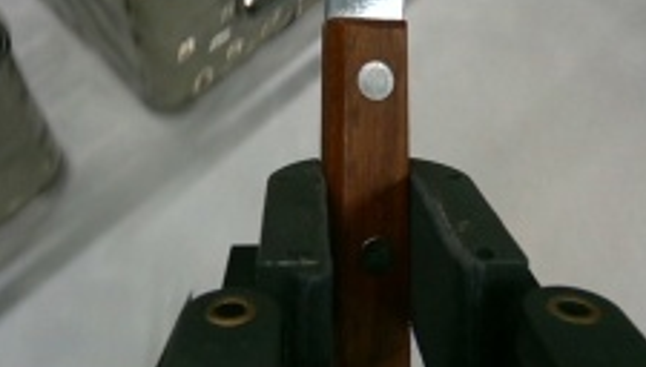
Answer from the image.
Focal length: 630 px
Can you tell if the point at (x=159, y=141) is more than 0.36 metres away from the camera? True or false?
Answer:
false
